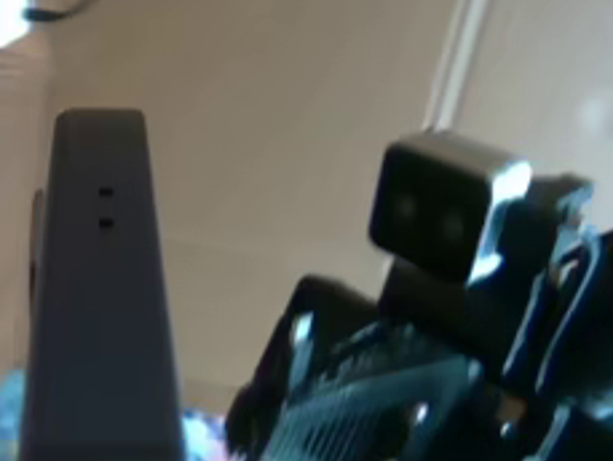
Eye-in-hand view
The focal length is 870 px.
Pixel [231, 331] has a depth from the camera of 106.9 cm.
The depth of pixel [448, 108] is 100.9 cm.
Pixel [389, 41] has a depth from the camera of 98.6 cm.
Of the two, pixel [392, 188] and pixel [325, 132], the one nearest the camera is pixel [392, 188].
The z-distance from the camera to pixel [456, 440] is 30.6 cm.
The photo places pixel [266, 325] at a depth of 106.9 cm.
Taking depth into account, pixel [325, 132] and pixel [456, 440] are 72.6 cm apart.
